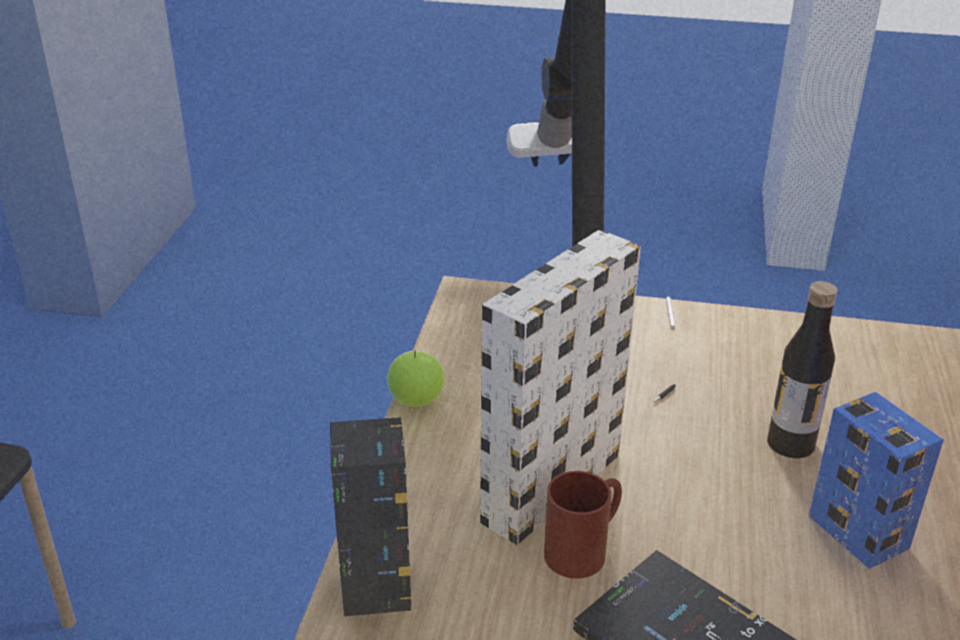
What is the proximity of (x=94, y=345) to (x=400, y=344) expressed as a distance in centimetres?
87.5

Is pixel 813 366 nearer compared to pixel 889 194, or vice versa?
pixel 813 366

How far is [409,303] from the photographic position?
3.35 m

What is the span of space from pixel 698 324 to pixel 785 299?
1.87 m

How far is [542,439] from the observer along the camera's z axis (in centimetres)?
119.5

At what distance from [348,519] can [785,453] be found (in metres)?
0.59

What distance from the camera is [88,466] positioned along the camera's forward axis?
272.2 cm

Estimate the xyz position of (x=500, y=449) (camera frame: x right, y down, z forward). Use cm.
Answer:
(2.2, 14.0, 118.8)

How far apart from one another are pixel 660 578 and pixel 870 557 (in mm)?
237

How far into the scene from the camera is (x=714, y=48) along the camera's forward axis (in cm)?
523.8

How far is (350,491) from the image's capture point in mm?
1061

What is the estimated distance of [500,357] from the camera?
44.19 inches

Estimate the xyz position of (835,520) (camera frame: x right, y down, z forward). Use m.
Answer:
(0.402, 0.227, 1.245)

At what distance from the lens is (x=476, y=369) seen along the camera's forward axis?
59.99 inches

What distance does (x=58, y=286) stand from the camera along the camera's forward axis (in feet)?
10.62

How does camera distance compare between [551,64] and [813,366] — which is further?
[551,64]

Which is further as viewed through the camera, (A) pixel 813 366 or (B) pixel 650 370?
(B) pixel 650 370
